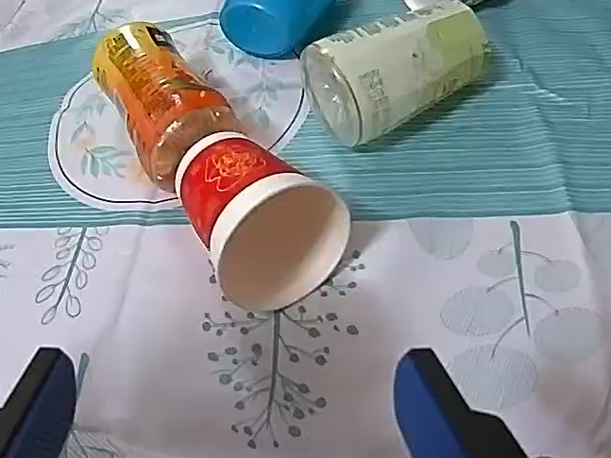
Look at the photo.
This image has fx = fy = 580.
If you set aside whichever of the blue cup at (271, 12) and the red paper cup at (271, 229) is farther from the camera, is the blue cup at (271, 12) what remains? No
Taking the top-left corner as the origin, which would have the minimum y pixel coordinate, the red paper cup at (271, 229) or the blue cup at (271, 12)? The blue cup
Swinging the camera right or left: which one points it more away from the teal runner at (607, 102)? Left
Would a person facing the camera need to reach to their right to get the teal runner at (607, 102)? No
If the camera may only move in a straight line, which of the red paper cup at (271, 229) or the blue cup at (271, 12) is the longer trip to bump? The blue cup
